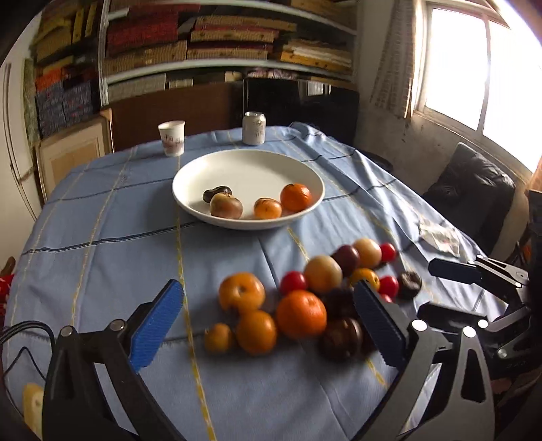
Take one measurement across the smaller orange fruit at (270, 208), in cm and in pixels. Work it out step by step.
True span: about 3.8 cm
Edge pixels: (253, 208), (282, 208)
Apparent span = 282 - 253 = 29 px
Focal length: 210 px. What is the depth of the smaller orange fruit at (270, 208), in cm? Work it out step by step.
Depth = focal length * true span / apparent span = 210 * 3.8 / 29 = 27.5 cm
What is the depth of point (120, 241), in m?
0.255
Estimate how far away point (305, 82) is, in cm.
118.5
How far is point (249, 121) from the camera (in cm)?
52.3
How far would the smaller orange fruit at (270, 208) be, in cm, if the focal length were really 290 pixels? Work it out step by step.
Depth = focal length * true span / apparent span = 290 * 3.8 / 29 = 38.0 cm
